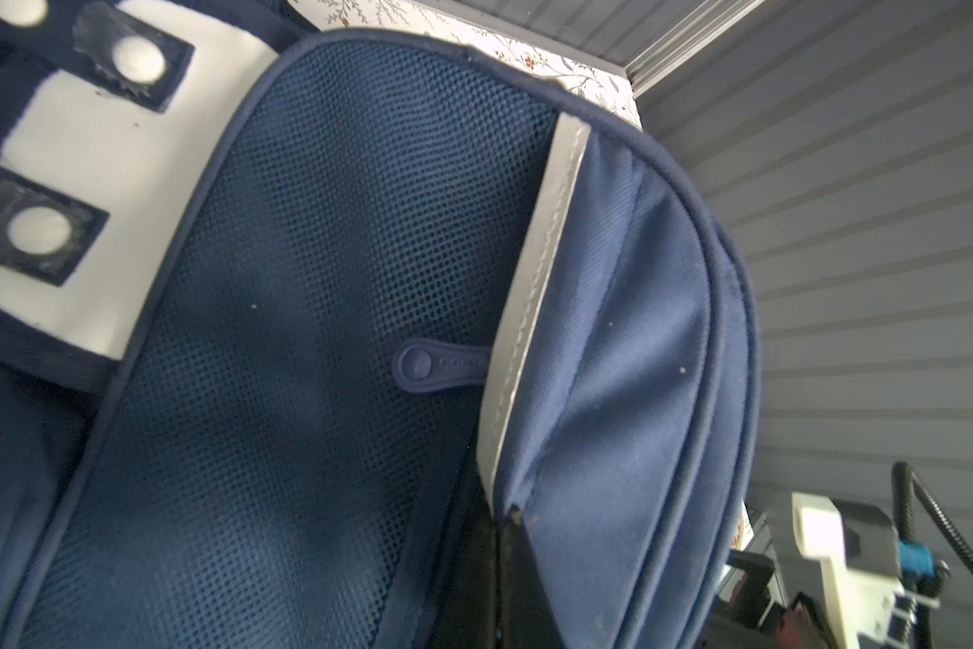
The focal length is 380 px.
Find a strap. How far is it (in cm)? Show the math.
Position in the image: (571, 128)
Edge pixels: (480, 474), (573, 116)
Size in pixels = √((573 − 480)² + (474 − 116)²) = 370 px
True size ≈ 8.4 cm
Distance = focal length × true size ÷ size in pixels = 380 × 8.4 ÷ 370 = 8.6 cm
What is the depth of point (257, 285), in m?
0.11
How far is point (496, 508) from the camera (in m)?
0.09
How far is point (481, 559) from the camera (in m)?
0.07
